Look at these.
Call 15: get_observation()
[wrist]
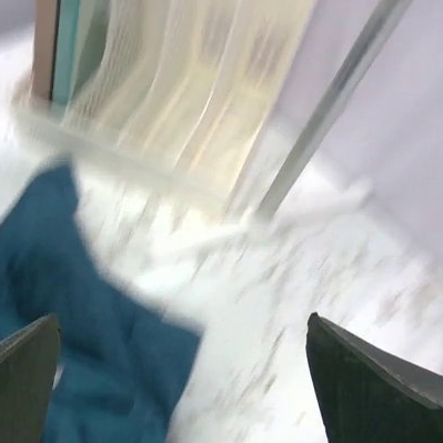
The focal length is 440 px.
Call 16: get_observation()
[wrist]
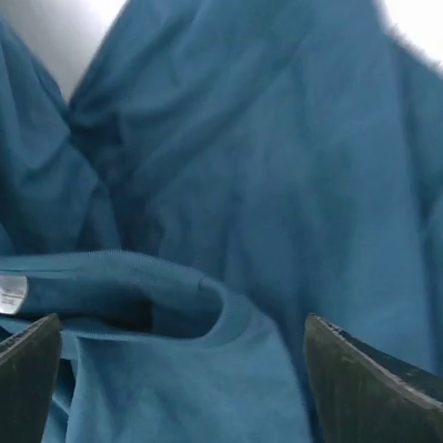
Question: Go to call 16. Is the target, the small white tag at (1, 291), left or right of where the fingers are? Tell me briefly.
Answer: Easy: left.

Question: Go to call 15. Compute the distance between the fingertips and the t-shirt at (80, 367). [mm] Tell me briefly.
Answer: 403 mm away.

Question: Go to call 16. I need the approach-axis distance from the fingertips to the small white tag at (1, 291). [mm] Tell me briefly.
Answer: 24 mm from the fingertips.

